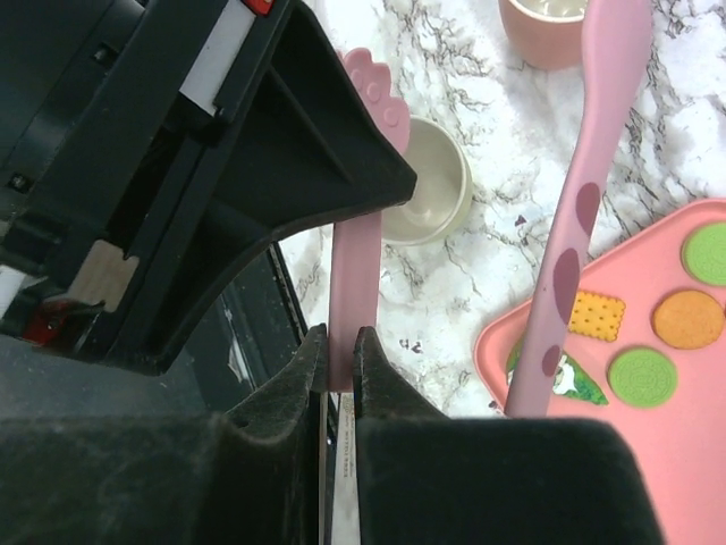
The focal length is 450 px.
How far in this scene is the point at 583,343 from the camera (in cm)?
34.1

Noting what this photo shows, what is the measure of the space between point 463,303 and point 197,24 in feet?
1.04

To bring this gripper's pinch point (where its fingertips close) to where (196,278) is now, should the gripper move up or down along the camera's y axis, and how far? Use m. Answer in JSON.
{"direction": "up", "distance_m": 0.019}

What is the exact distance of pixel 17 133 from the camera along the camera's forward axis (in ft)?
0.25

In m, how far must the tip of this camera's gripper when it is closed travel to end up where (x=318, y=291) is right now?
0.27

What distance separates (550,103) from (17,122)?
13.86 inches

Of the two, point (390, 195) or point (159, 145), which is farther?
point (390, 195)

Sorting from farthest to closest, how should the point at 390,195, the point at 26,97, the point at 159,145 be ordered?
the point at 390,195 > the point at 159,145 > the point at 26,97

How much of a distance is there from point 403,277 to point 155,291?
1.024 feet

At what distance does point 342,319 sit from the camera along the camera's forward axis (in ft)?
0.47

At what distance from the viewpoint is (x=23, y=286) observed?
69mm

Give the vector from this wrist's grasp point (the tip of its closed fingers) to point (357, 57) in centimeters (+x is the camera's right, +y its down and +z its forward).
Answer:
(0.3, -9.6, 0.6)

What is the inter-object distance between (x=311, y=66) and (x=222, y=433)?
0.388ft

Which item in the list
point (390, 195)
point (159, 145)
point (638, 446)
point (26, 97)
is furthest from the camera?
point (638, 446)

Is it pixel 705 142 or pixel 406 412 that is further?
pixel 705 142

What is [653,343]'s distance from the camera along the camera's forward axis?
1.072 ft

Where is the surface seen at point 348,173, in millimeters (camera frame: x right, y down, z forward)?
(-6, -33, 142)

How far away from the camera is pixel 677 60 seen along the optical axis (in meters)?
0.32

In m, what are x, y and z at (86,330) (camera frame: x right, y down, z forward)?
(-0.048, 0.009, 0.076)

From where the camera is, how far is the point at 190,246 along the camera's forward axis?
100 millimetres

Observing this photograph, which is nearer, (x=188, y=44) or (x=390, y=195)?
(x=188, y=44)

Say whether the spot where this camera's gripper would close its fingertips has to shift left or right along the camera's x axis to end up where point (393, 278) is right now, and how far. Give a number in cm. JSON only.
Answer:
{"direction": "right", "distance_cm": 2.9}

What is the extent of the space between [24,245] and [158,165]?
35 mm

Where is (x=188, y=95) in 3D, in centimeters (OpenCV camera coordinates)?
(-3.4, -3.5, 8.5)

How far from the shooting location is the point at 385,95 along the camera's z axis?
0.16m

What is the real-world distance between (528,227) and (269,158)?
279 mm

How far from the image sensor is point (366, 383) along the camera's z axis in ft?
0.30
